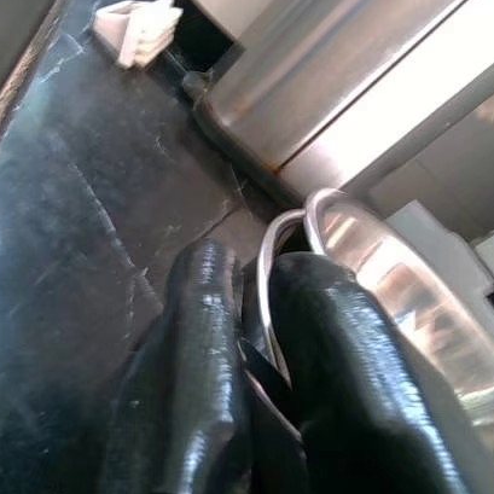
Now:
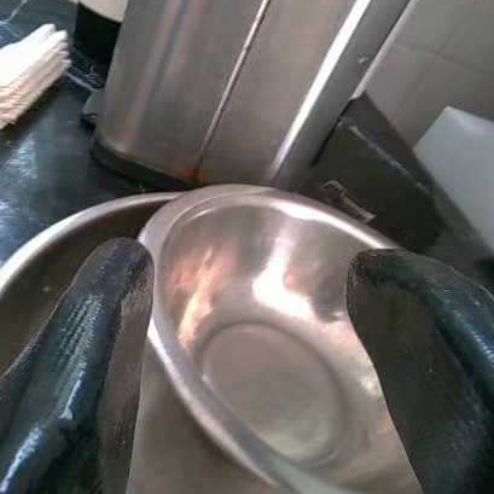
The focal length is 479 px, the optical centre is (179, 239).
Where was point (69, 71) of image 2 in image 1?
[165, 46]
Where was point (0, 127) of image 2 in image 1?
[128, 66]
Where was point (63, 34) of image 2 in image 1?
[180, 12]
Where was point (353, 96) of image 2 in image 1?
[415, 152]
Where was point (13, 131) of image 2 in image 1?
[135, 74]
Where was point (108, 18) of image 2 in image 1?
[206, 16]
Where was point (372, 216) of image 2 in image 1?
hidden
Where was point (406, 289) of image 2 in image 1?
on the gripper
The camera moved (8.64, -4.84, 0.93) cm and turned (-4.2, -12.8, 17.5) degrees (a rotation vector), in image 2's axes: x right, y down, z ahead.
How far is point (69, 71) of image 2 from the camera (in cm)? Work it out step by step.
Same point in image 1: (165, 46)
Lens distortion: small
Without the rotation = (165, 46) rotated by (4.2, 12.8, -17.5) degrees = (207, 1)
Parallax in x = 207 - 69 = 138 px
Pixels from centre = 207 - 179 = 28 px
Depth = (focal length * move right - pixels from centre * move ahead) / parallax = (479 * 8.64 - 28 * 0.93) / 138 = (4138.56 - 26.04) / 138 = 4112.52 / 138 = 29.8 cm
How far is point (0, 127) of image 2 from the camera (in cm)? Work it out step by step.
Same point in image 1: (128, 66)
Lens distortion: small
Without the rotation = (128, 66) rotated by (4.2, 12.8, -17.5) degrees = (178, 35)
Parallax in x = 178 - 0 = 178 px
Pixels from centre = 178 - 179 = -1 px
Depth = (focal length * move right - pixels from centre * move ahead) / parallax = (479 * 8.64 - (-1) * 0.93) / 178 = (4138.56 - (-0.93)) / 178 = 4139.49 / 178 = 23.3 cm
